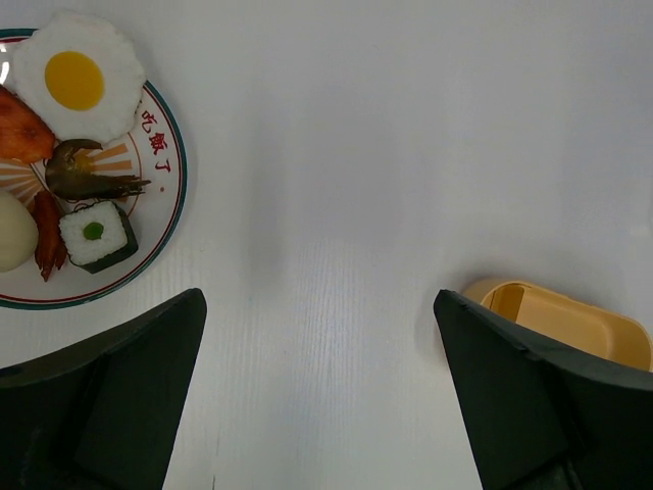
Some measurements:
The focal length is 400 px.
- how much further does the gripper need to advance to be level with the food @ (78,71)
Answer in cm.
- Around 19.8 cm to go.
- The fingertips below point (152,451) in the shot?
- Nope.
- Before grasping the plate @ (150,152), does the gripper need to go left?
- yep
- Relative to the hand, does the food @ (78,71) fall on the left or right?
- Left!
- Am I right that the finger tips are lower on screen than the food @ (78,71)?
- Yep.
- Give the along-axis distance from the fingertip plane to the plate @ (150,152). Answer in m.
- 0.175 m forward.
